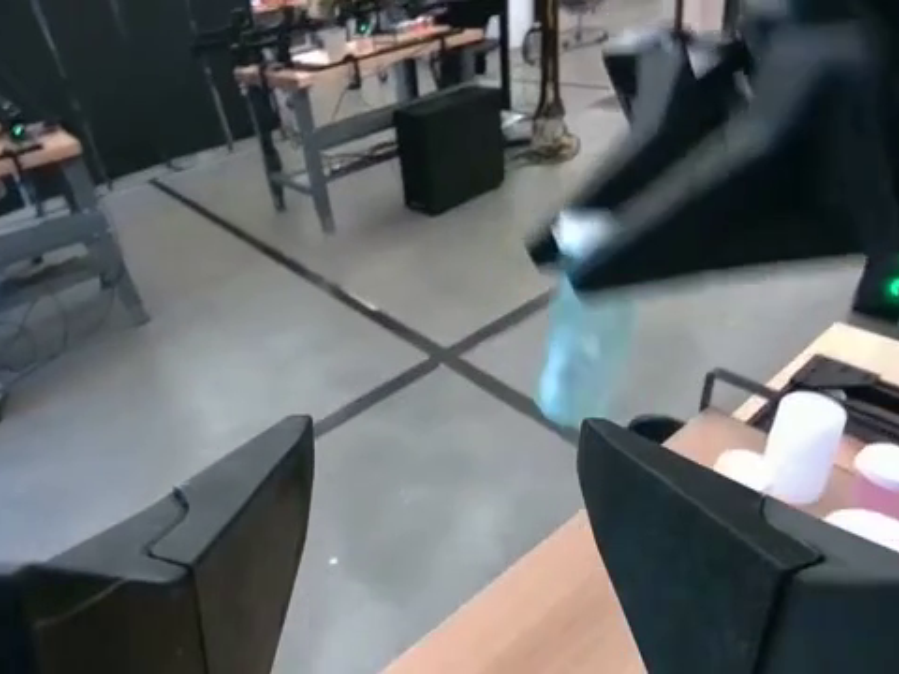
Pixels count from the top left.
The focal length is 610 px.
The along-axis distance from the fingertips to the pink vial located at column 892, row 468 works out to 0.156 m.
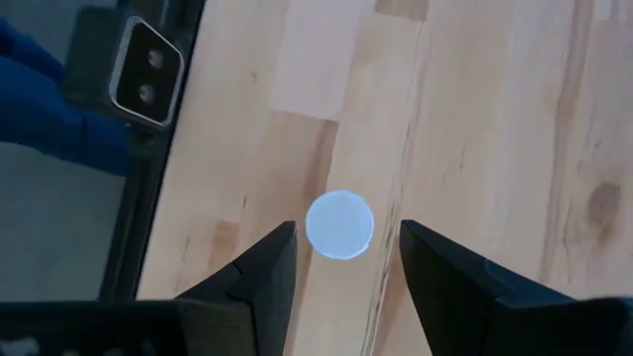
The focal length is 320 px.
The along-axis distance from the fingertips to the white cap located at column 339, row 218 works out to 0.014 m.
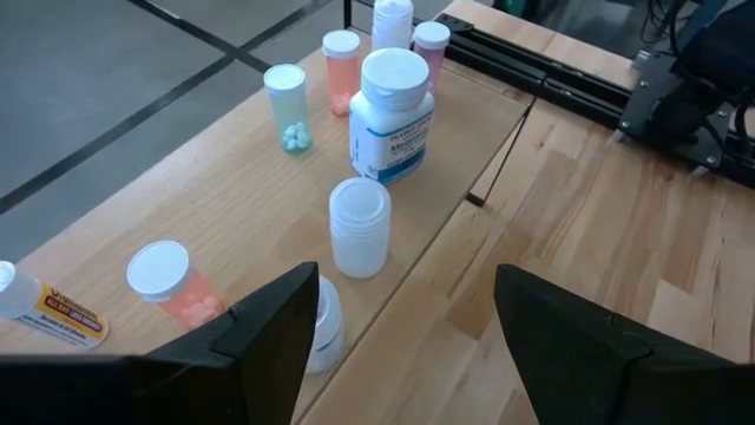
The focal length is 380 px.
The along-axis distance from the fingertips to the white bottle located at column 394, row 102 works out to 0.132 m.
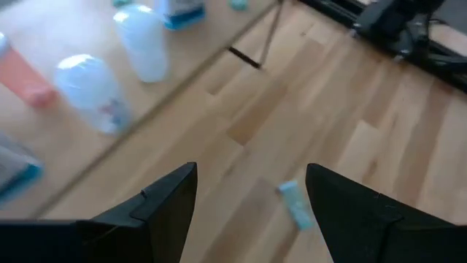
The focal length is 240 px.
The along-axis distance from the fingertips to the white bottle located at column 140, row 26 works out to 0.096 m.
